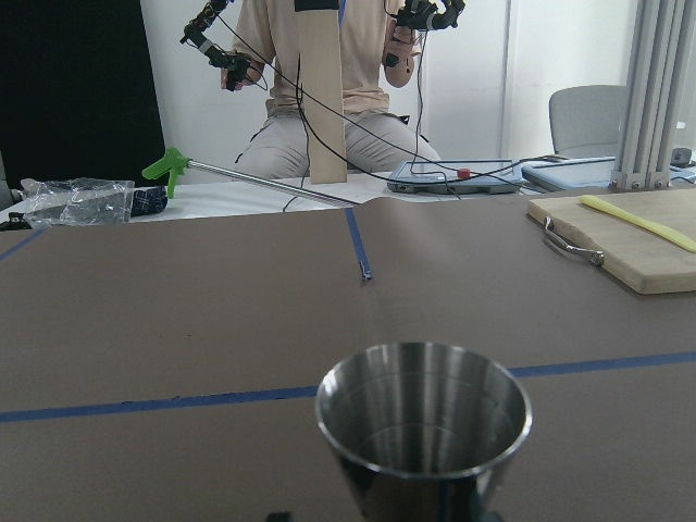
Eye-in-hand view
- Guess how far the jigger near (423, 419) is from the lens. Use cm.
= 13.8
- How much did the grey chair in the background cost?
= Can't tell from the photo
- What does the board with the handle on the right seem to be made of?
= Light-coloured wood
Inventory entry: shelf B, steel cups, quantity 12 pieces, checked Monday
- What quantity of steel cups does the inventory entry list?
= 12 pieces
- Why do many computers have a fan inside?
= The fan moves air to carry away heat so the parts don't overheat.
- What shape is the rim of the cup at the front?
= Round
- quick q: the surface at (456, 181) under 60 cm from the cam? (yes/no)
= No.
